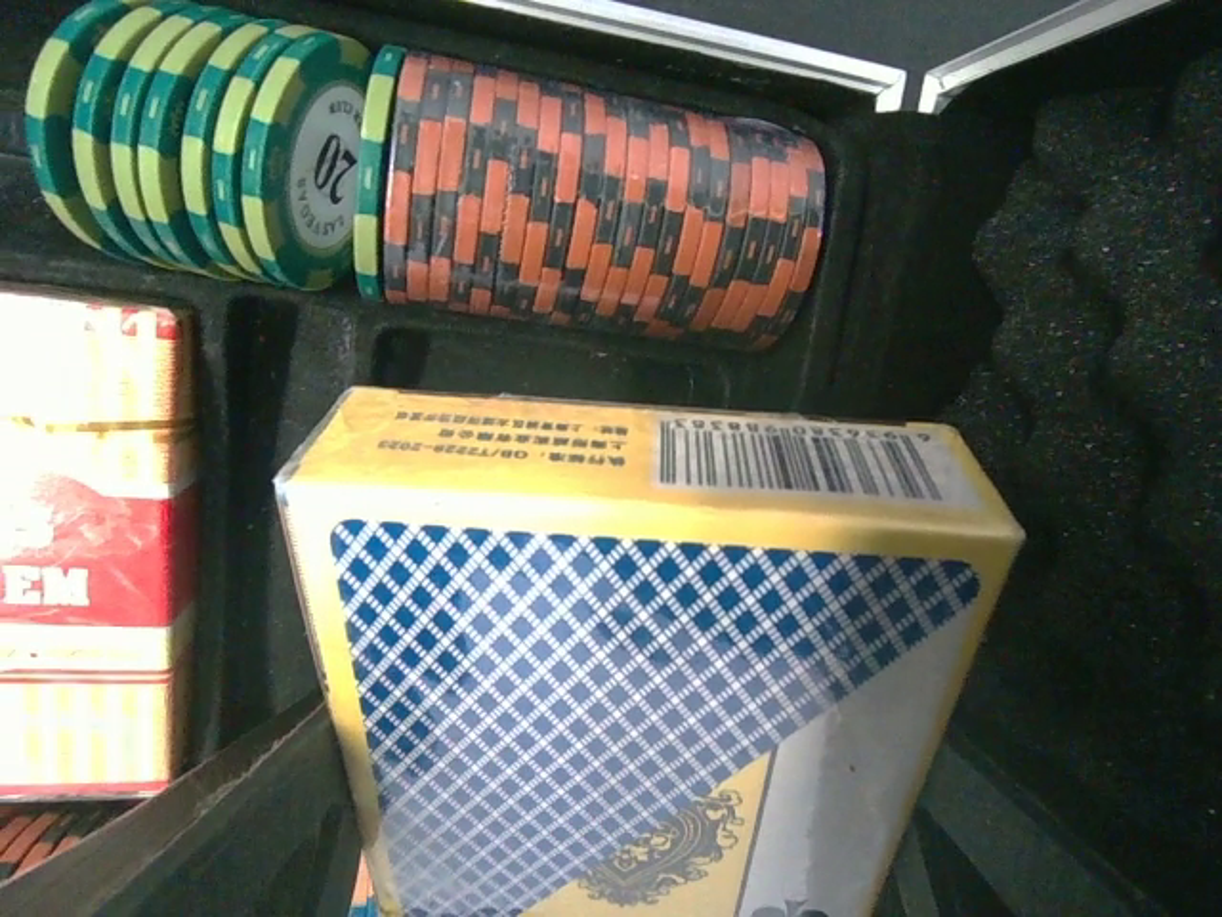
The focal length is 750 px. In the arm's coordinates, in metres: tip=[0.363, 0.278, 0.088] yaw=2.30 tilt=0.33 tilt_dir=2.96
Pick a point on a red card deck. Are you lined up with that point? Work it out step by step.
Red card deck: pixel (86, 554)
Spot straight below the gripper: (625, 721)
Error right in the picture ≈ -0.081 m
Error up in the picture ≈ 0.010 m
Picture right, in the arm's axes = (cos(yaw), sin(yaw)) = (cos(2.30), sin(2.30)) = (-0.666, 0.746)
Picture up, in the arm's axes = (-sin(yaw), cos(yaw)) = (-0.746, -0.666)
Move = error right · picture right + error up · picture up = -0.081 · (-0.666, 0.746) + 0.010 · (-0.746, -0.666) = (0.046, -0.067) m
Goal = tip + move = (0.363, 0.278) + (0.046, -0.067) = (0.409, 0.211) m
Length of the move = √(0.046² + (-0.067)²) = 0.081 m
Lined up (within 0.02 m)? 0.081 ≥ 0.02, so no
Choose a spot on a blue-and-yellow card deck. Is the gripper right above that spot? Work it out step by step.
Blue-and-yellow card deck: pixel (650, 652)
Spot straight below the gripper: (625, 721)
Error right in the picture ≈ -0.003 m
Error up in the picture ≈ 0.022 m
Picture right, in the arm's axes = (cos(yaw), sin(yaw)) = (cos(2.30), sin(2.30)) = (-0.666, 0.746)
Picture up, in the arm's axes = (-sin(yaw), cos(yaw)) = (-0.746, -0.666)
Move = error right · picture right + error up · picture up = -0.003 · (-0.666, 0.746) + 0.022 · (-0.746, -0.666) = (-0.014, -0.017) m
Goal = tip + move = (0.363, 0.278) + (-0.014, -0.017) = (0.349, 0.261) m
Length of the move = √((-0.014)² + (-0.017)²) = 0.022 m
Lined up (within 0.02 m)? 0.022 ≥ 0.02, so no
